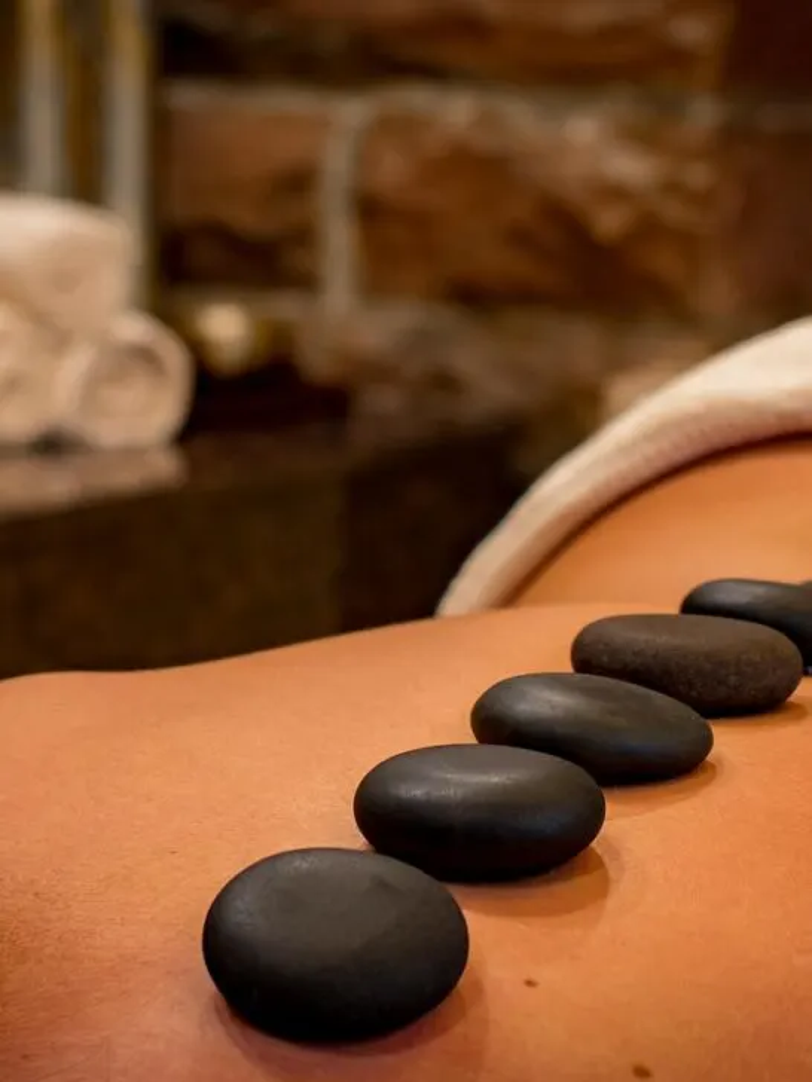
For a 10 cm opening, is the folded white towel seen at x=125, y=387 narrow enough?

Yes

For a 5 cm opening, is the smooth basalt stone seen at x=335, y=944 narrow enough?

No

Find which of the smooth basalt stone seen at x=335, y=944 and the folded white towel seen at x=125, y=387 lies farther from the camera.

The folded white towel

